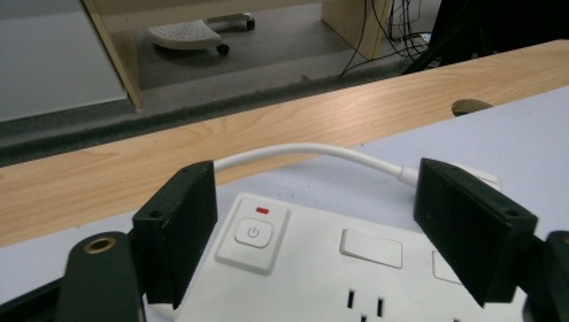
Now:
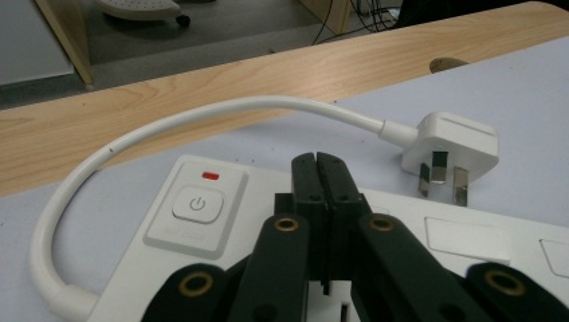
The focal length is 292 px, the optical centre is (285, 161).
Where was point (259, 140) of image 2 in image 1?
[298, 177]
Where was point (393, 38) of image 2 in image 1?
[418, 80]
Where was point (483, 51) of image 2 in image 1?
[506, 92]
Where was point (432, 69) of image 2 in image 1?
[455, 109]
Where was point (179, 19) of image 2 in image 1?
[219, 47]
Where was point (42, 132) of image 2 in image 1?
[125, 164]
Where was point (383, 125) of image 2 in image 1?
[401, 170]
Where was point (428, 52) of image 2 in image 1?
[451, 94]
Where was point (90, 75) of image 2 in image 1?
[140, 100]
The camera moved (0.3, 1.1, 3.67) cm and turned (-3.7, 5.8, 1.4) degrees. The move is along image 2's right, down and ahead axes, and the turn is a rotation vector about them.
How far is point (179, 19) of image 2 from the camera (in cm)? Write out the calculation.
In image 1: (219, 47)
Lens distortion: small
Without the rotation = (219, 47) rotated by (3.7, -5.8, -1.4) degrees = (181, 23)
Disparity in y = 23 - 19 = 4 px, too small to triangulate
Estimated depth: about 149.2 cm
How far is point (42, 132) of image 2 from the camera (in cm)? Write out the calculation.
In image 1: (125, 164)
Lens distortion: small
Without the rotation = (125, 164) rotated by (3.7, -5.8, -1.4) degrees = (84, 149)
Disparity in x = 84 - 42 = 42 px
Pixels from centre = 84 - 285 = -201 px
Depth = (focal length * move right - pixels from centre * move ahead) / disparity = (292 * 0.3 - (-201) * 3.67) / 42 = (87.6 - (-737.67)) / 42 = 825.27 / 42 = 19.6 cm
